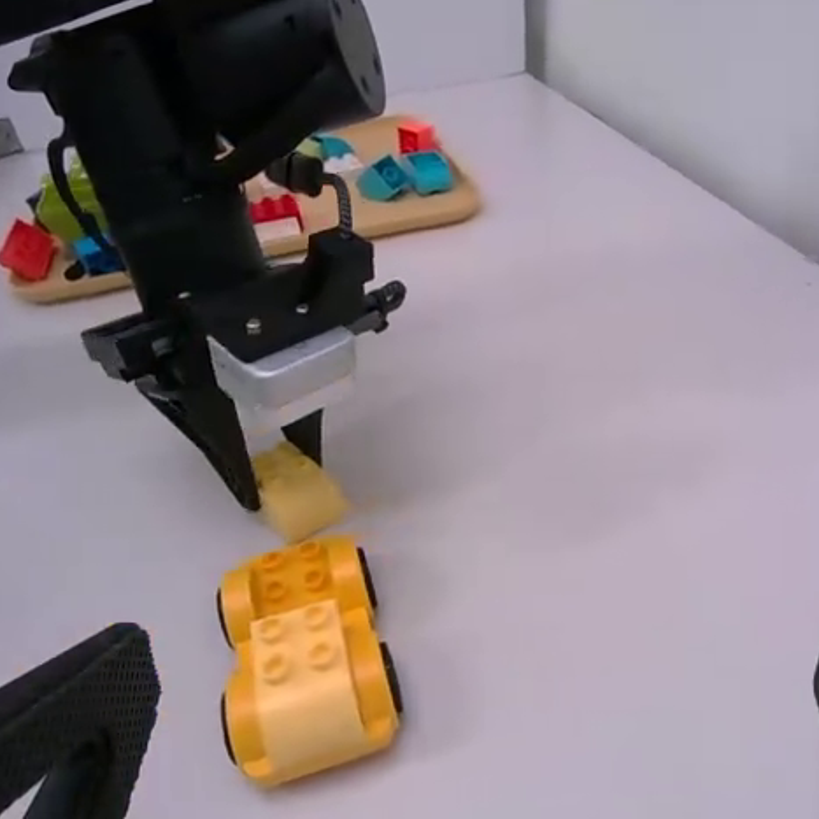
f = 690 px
Someone who gets it right says the held block seen at (295, 491) is on which side of the gripper in the camera view, right or left? Left.
Sorting by position in the frame with the highest in the image listed first, which of the held block seen at (295, 491) or the car comes first? The held block.
If this image were rotated 180 degrees, which side of the gripper would the car be on, right or left? Right.
